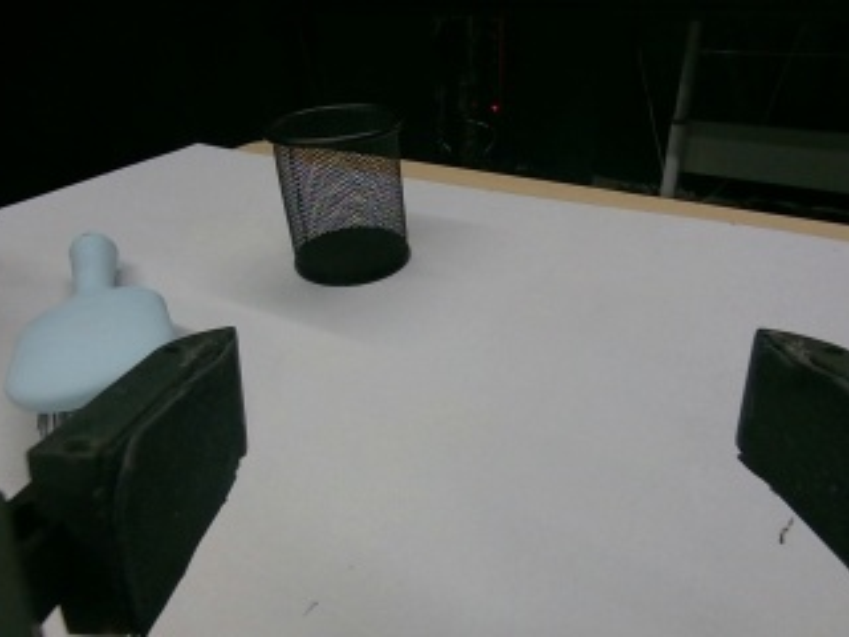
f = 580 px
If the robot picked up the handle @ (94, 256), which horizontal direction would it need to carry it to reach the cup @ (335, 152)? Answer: right
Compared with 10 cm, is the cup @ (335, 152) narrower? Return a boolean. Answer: true
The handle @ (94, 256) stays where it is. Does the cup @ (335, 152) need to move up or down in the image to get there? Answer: down
